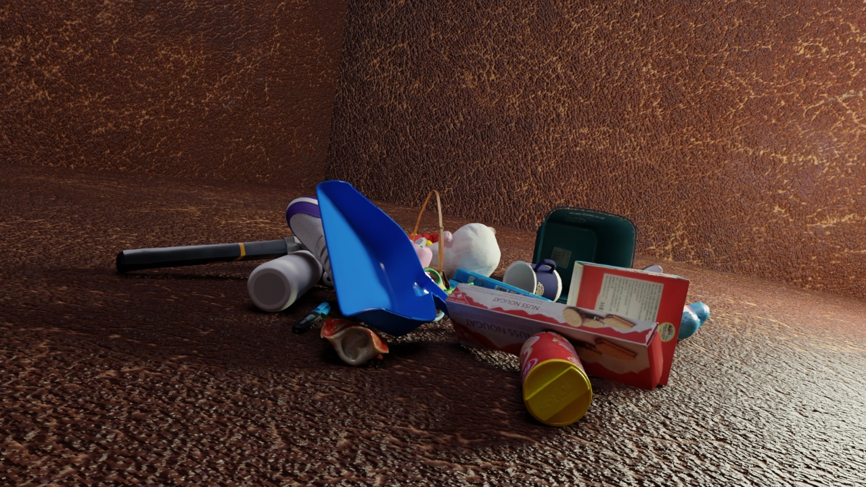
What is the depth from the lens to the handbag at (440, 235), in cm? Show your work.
Edge pixels: (435, 189), (443, 289)
Actual span parallel to the image plane ≈ 16.9 cm
Span in the image = √((443 - 435)² + (289 - 189)²) = 100 px
Focal length ≈ 620 px
Distance = focal length × actual span / span in the image = 620 × 16.9 / 100 = 104.8 cm
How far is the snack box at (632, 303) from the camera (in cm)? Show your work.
Edge pixels: (566, 302), (680, 325)
Actual span parallel to the image plane ≈ 15.0 cm
Span in the image = √((680 - 566)² + (325 - 302)²) = 116 px
Distance = focal length × actual span / span in the image = 620 × 15.0 / 116 = 80.2 cm
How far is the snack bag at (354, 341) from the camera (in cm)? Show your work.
Edge pixels: (329, 317), (371, 359)
Actual span parallel to the image plane ≈ 7.2 cm
Span in the image = √((371 - 329)² + (359 - 317)²) = 59 px
Distance = focal length × actual span / span in the image = 620 × 7.2 / 59 = 75.7 cm
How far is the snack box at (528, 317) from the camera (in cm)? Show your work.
Edge pixels: (448, 314), (662, 358)
Actual span parallel to the image plane ≈ 26.8 cm
Span in the image = √((662 - 448)² + (358 - 314)²) = 218 px
Distance = focal length × actual span / span in the image = 620 × 26.8 / 218 = 76.2 cm
